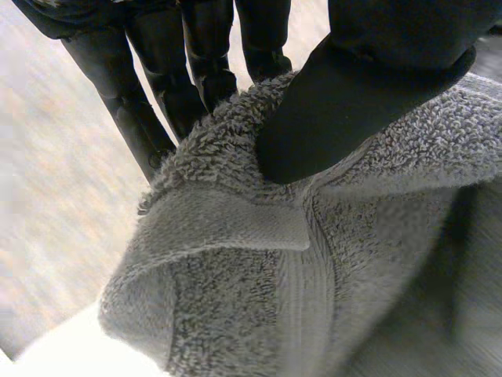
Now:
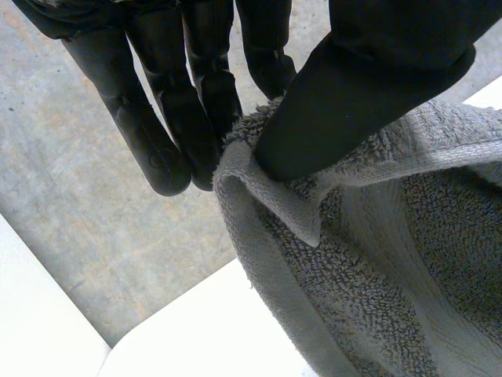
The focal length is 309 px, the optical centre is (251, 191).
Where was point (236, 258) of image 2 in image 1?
hidden
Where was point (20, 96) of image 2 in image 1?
out of view
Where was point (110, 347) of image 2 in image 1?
[10, 358]
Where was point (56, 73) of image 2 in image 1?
out of view
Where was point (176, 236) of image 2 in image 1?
[90, 250]
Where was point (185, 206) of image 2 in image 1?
[101, 223]
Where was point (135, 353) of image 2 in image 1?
[35, 363]
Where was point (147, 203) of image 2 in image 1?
[62, 219]
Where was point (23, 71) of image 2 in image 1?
out of view
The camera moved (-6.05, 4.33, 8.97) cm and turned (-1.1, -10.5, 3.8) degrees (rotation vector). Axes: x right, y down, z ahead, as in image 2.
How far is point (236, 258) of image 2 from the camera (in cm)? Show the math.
In image 1: hidden, so can't triangulate
Depth by eye ≈ 63.3 cm
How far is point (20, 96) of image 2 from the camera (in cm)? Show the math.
In image 1: out of view, so can't triangulate
Depth by eye ≈ 54.6 cm
